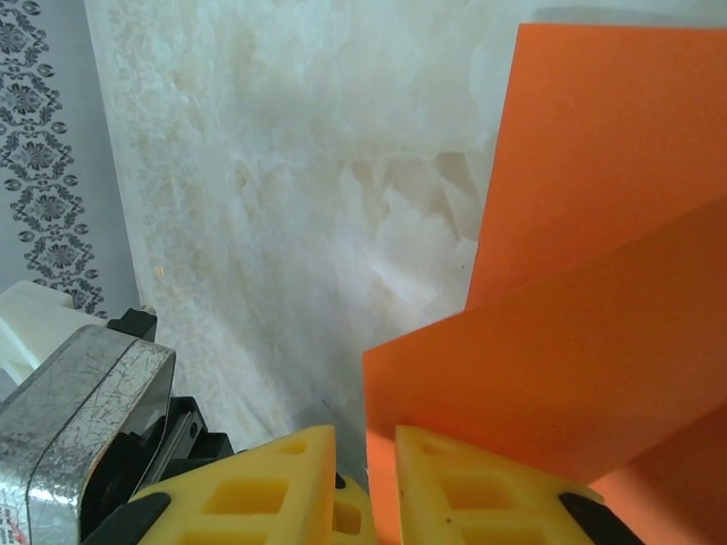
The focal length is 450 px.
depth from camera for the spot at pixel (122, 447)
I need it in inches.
3.7 inches.
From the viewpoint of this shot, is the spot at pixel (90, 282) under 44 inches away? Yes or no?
yes
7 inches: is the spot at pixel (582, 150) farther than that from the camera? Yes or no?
no
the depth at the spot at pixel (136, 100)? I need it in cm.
Maybe 33.9 centimeters.
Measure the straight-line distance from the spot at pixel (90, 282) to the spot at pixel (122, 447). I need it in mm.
approx 546 millimeters
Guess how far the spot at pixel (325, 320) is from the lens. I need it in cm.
The depth is 17.2 centimeters.
